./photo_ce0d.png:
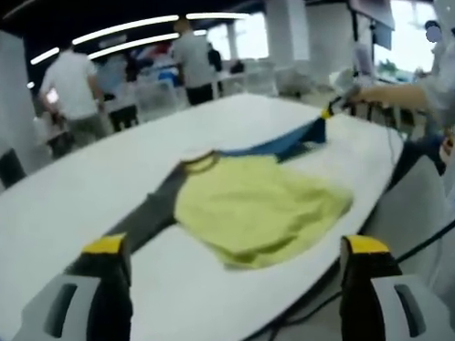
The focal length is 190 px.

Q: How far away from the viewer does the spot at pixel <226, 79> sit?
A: 105 inches
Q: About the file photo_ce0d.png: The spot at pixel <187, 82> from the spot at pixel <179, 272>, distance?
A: 83 inches
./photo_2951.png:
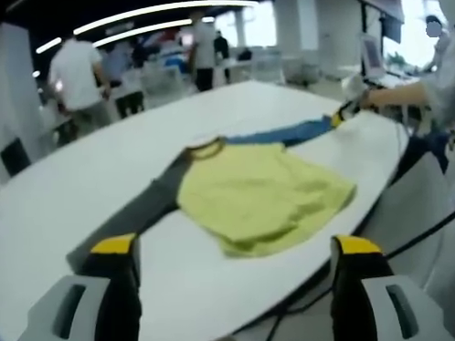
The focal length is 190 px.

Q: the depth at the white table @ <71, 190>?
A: 20 inches
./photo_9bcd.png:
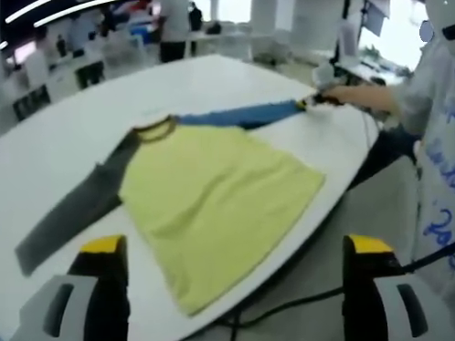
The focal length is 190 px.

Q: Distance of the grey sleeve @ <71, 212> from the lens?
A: 12 inches
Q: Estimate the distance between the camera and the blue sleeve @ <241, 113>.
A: 23 inches
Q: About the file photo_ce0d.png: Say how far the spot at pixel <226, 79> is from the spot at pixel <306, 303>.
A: 114 inches
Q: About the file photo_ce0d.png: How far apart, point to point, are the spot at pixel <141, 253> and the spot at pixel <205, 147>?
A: 18 inches
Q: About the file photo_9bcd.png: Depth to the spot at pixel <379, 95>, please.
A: 15 inches
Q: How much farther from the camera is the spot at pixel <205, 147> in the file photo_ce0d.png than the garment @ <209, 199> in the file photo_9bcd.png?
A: 14 inches
